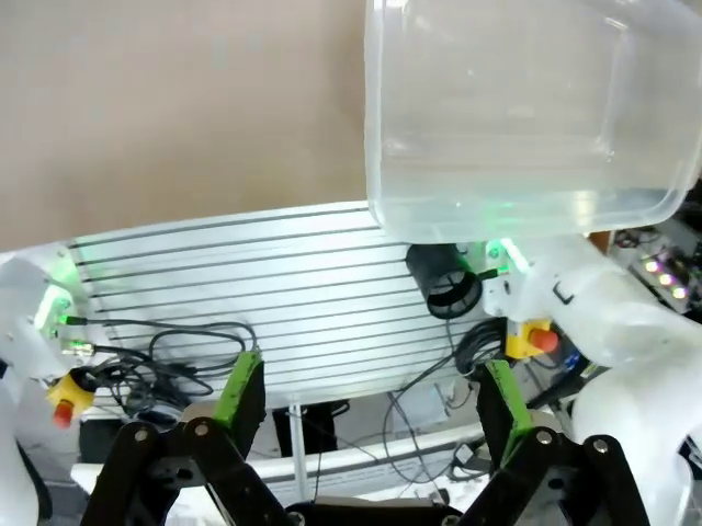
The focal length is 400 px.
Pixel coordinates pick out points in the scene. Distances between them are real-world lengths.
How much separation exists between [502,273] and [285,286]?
322 mm

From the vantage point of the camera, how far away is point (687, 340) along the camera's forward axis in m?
0.325

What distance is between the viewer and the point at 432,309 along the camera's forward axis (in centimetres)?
52.4

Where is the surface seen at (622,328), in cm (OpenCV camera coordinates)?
(30.9, 6.8, 37.6)

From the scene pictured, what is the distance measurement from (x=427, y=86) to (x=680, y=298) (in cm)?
198.6

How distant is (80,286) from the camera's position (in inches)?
19.74

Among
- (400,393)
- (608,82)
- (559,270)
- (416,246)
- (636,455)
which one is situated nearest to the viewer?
(636,455)

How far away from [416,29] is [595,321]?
0.366m

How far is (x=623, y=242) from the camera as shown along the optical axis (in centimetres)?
168.9

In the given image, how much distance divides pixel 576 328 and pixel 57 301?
0.712 meters

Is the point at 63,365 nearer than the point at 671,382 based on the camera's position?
No

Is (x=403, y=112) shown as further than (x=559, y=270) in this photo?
No

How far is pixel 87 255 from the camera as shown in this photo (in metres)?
0.480

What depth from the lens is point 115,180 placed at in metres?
0.302

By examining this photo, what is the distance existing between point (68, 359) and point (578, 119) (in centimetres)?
76.2

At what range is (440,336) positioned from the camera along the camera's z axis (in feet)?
2.318

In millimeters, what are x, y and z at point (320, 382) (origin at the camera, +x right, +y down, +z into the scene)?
(-57, 213, 721)

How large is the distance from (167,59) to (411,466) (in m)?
0.797

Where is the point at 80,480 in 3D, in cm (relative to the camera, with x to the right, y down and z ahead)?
(-59.0, 46.2, 63.4)

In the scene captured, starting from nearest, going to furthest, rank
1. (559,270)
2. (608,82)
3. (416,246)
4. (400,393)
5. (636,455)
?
(636,455), (608,82), (559,270), (416,246), (400,393)

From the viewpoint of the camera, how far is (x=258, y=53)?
267 mm

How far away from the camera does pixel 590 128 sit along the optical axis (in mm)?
350

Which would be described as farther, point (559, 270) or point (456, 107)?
point (559, 270)
